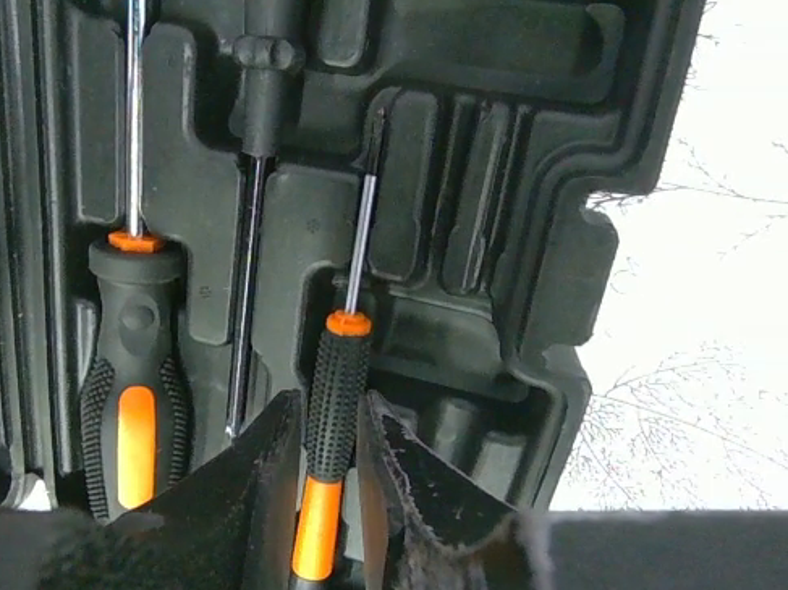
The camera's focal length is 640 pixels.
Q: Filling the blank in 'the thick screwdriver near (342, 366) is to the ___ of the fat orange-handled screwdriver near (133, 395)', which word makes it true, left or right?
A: right
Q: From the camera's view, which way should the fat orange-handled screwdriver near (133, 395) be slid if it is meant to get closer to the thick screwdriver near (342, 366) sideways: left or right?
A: right
